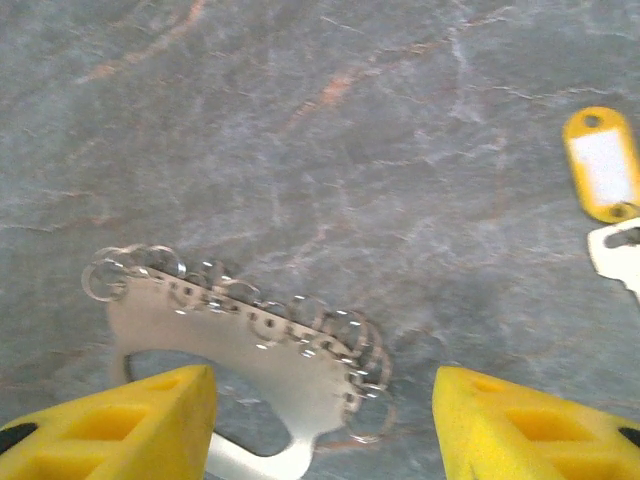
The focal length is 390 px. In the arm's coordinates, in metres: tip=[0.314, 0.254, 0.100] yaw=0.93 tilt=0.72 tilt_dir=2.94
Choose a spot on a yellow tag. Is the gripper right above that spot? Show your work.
Yellow tag: pixel (598, 140)
Spot straight below the gripper: (392, 349)
Offset right in the image ≈ 0.086 m
Offset up in the image ≈ 0.083 m
Image right, in the arm's axes = (cos(yaw), sin(yaw)) = (cos(0.93), sin(0.93)) = (0.598, 0.802)
Image up, in the arm's axes = (-sin(yaw), cos(yaw)) = (-0.802, 0.598)
Move = offset right × image right + offset up × image up = 0.086 × (0.598, 0.802) + 0.083 × (-0.802, 0.598) = (-0.015, 0.119) m
Target = tip + move = (0.314, 0.254) + (-0.015, 0.119) = (0.299, 0.373) m
Distance to move = √((-0.015)² + 0.119²) = 0.120 m
Lined up (within 0.02 m)? 0.120 ≥ 0.02, so no
